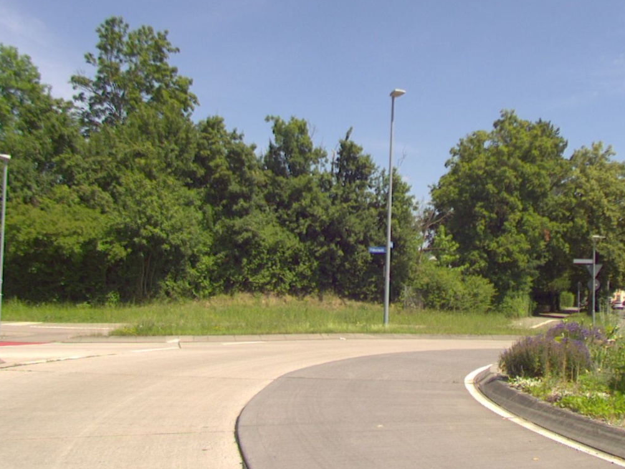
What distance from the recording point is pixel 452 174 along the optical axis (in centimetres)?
5128

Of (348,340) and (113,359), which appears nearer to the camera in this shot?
(113,359)

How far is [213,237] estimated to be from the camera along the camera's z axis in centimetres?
3135

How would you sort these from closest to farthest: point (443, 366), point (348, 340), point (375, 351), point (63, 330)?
point (443, 366) → point (375, 351) → point (348, 340) → point (63, 330)

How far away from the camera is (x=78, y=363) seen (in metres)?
11.8

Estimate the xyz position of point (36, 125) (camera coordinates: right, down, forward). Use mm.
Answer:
(-15267, -5854, 35554)

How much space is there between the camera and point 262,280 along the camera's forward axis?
3116 cm

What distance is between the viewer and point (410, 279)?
111 ft

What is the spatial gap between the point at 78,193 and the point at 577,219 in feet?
113

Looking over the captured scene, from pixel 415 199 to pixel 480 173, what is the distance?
10122 millimetres

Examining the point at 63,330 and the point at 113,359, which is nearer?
the point at 113,359

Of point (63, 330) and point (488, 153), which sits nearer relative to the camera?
point (63, 330)

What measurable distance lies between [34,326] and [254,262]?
1112 cm

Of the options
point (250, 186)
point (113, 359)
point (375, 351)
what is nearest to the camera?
point (113, 359)

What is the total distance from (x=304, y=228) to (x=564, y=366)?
80.7 ft

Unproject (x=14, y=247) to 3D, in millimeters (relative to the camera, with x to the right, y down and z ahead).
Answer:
(-12881, 559, 27554)

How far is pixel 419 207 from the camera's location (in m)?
34.5

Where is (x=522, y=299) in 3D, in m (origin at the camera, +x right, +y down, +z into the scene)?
(15.28, 4.59, 44.37)

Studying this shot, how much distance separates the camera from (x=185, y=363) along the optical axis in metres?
12.2

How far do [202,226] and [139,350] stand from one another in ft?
58.7

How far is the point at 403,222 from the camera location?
114ft

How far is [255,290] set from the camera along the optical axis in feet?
103

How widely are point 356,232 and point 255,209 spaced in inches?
210
